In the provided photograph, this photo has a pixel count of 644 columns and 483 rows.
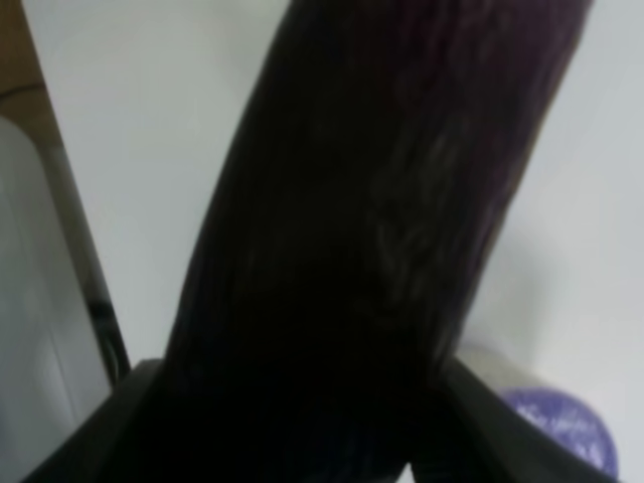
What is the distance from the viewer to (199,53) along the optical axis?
331 mm

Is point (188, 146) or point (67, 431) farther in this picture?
point (67, 431)

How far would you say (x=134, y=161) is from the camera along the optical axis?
1.090 ft

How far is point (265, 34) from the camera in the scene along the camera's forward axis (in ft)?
1.090

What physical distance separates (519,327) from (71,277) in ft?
1.178

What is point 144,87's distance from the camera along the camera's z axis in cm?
33.1

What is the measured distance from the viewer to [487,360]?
339 mm

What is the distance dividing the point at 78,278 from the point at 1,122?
0.142m

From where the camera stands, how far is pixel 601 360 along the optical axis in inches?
13.60

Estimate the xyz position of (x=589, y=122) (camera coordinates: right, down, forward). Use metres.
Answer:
(0.143, -0.072, 0.341)

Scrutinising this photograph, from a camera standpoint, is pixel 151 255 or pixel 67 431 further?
pixel 67 431

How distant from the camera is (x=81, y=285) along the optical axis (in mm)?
519

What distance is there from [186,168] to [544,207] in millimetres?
197

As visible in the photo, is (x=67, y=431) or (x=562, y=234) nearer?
(x=562, y=234)

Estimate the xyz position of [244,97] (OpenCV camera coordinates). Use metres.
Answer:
(-0.045, -0.085, 0.333)

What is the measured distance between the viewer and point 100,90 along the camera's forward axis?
329 millimetres

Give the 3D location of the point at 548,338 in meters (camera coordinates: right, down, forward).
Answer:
(0.122, 0.047, 0.344)

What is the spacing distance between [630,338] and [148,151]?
28.3cm

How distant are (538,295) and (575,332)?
2.9cm

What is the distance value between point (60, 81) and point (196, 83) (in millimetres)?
70

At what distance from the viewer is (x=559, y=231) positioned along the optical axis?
342 mm
